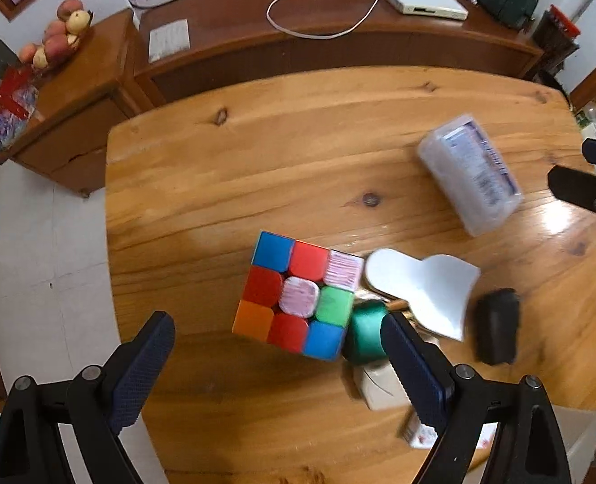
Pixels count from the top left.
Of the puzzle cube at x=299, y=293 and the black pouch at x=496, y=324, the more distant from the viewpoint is the black pouch.
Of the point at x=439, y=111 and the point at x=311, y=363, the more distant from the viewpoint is the point at x=439, y=111.
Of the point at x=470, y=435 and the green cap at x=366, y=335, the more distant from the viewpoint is the green cap at x=366, y=335.
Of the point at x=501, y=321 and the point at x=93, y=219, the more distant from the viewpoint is the point at x=93, y=219.
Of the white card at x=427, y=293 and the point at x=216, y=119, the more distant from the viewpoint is the point at x=216, y=119.
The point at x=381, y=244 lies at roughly 19.2 cm from the camera.
